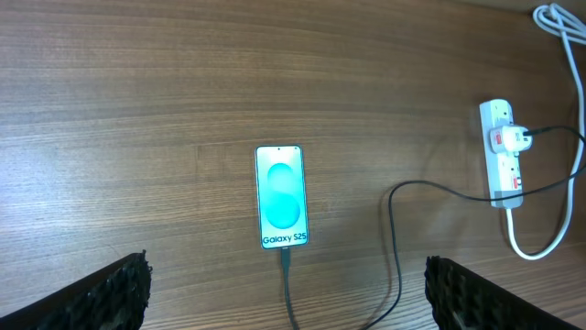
Q1. Give the phone's coordinates in the camera frame, in metres, with axes x right, y down, z forward.
A1. (-0.020, -0.010, 0.436)

Q2. Give three numbers, x, y, z, in metres: the position of the white adapter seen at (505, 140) relative to the camera, with axes x right, y down, z forward.
A2. (0.374, -0.044, 0.518)

